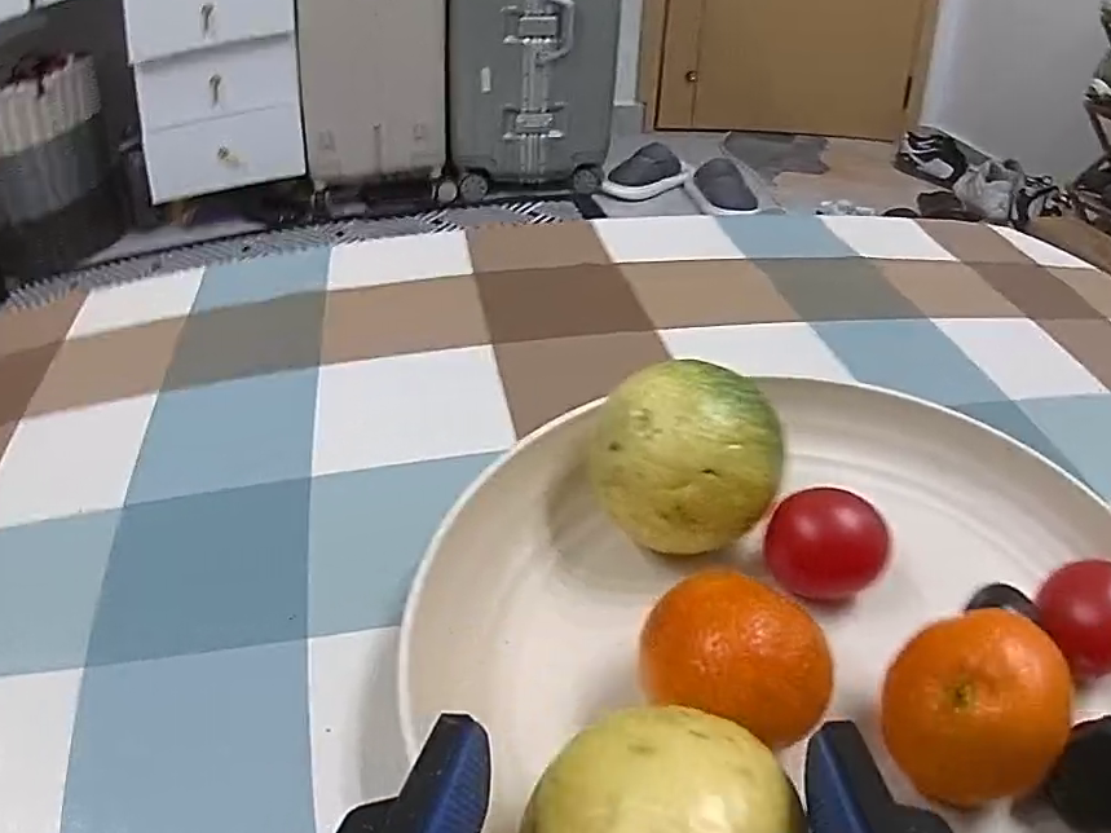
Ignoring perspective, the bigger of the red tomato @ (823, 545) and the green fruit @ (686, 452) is the green fruit.
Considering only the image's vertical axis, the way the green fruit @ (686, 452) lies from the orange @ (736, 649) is up.
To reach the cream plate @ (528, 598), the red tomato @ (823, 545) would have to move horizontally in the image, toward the left.
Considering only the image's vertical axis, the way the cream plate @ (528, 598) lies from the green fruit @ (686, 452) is down.
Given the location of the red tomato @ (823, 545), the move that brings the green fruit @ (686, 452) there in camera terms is 3.3 cm to the right, 2.1 cm down and 0.6 cm forward.
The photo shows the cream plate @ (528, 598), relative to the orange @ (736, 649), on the left.
